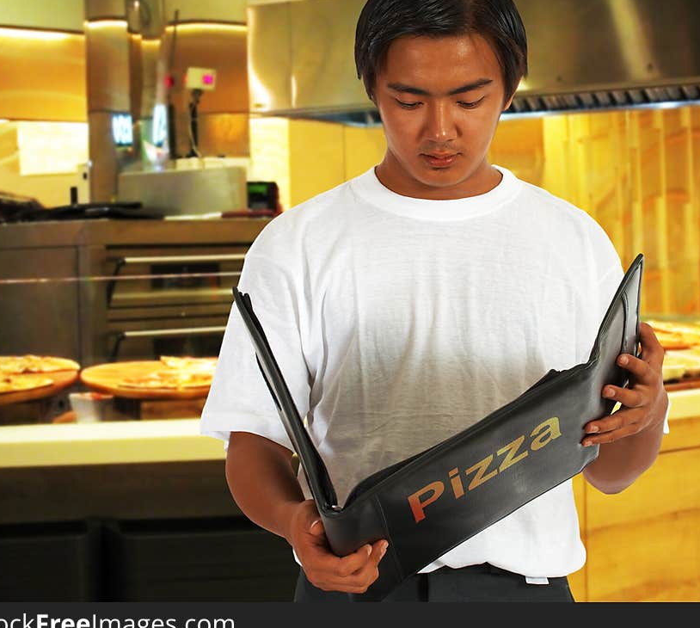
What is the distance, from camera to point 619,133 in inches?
214

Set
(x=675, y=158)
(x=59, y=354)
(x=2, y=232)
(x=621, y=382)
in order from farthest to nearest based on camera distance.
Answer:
1. (x=675, y=158)
2. (x=2, y=232)
3. (x=59, y=354)
4. (x=621, y=382)

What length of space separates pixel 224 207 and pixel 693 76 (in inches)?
80.6

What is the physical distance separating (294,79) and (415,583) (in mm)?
3624

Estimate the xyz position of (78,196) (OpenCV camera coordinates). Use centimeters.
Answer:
(-158, -69, 563)

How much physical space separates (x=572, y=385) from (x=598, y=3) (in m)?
3.27

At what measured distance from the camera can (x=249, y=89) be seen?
443 centimetres

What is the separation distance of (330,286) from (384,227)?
0.08 metres

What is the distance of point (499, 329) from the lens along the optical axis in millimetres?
910

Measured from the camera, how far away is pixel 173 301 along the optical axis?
2.22 metres

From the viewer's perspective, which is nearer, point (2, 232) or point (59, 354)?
point (59, 354)

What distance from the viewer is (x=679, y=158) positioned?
5.32 m

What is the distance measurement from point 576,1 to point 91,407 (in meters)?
2.57

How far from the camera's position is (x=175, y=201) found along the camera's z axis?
4.44 m

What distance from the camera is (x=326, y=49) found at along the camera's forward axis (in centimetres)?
418

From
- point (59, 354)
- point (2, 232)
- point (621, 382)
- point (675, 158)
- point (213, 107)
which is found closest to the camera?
point (621, 382)

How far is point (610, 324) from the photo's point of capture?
775mm

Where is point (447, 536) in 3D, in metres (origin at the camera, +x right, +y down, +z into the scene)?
(0.08, 0.18, 0.77)

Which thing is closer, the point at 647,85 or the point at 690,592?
the point at 690,592

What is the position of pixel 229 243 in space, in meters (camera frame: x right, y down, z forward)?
(-0.44, -0.26, 3.55)

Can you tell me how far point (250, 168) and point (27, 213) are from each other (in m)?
1.29

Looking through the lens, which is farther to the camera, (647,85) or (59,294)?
(647,85)

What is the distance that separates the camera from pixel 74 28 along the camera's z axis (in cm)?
583
